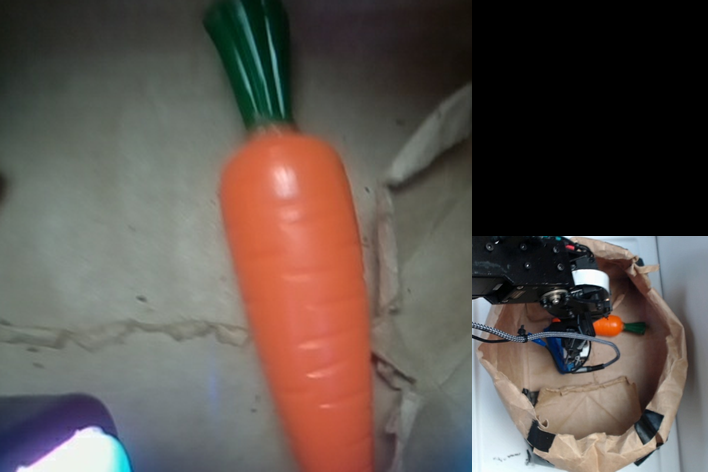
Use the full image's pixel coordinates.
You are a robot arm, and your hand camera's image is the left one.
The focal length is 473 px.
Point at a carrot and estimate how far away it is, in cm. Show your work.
Location: (298, 327)
Edge pixels: (241, 296), (363, 270)
Span in pixels = sqrt((363 - 241)**2 + (296 - 270)**2) = 125 px
Physical span ~ 2.6 cm
Depth = focal length * physical span / span in pixels = 473 * 2.6 / 125 = 9.8 cm
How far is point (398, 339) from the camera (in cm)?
10.9
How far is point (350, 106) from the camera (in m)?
0.12
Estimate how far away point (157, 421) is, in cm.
10.8
